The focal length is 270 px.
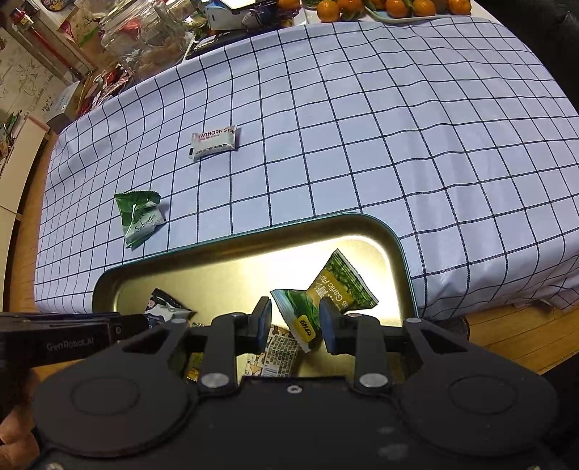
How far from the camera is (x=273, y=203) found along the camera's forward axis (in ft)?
0.853

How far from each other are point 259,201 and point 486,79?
13.07 inches

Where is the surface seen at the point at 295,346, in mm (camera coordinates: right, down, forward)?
(0, 84, 194)

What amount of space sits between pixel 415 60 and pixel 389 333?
1.133 ft

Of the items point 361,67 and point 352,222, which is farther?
point 361,67

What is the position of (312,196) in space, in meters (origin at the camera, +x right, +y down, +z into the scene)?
(0.016, -0.038, 0.251)

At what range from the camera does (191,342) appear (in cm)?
8.4

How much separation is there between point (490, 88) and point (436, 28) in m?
0.152

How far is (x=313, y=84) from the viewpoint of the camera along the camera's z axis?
29.9 cm

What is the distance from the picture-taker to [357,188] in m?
0.242

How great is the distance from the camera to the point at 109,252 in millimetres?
308

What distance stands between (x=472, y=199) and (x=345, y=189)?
0.122 m

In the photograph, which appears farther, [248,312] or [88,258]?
[88,258]

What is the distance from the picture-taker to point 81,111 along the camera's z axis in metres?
0.428

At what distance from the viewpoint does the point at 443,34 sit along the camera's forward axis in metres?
0.279

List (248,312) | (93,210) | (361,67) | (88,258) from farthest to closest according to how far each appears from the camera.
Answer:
1. (93,210)
2. (88,258)
3. (361,67)
4. (248,312)

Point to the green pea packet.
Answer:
(333, 293)

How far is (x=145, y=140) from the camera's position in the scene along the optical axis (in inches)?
14.19
